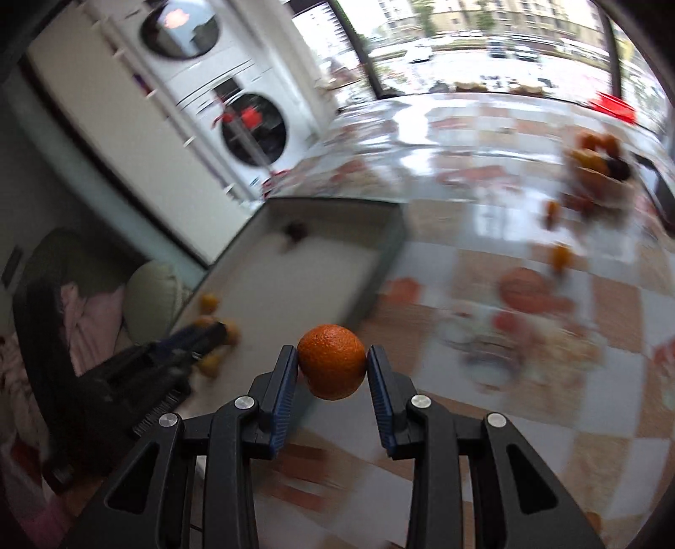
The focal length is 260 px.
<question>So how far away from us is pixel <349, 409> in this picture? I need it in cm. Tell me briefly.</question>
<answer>From the lens, pixel <349, 409> is about 17.6 cm away.</answer>
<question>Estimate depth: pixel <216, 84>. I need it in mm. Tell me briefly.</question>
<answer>Pixel <216, 84> has a depth from the camera of 972 mm.</answer>
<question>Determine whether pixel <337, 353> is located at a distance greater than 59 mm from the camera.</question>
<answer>yep</answer>
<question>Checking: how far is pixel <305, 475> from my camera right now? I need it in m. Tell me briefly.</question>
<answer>Pixel <305, 475> is at a depth of 0.157 m.</answer>
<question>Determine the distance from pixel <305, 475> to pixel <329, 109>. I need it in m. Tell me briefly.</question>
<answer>The segment joining pixel <305, 475> and pixel <329, 109> has a length of 1.931 m.</answer>
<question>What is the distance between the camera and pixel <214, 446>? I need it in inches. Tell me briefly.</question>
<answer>The camera sees pixel <214, 446> at a depth of 2.2 in.</answer>
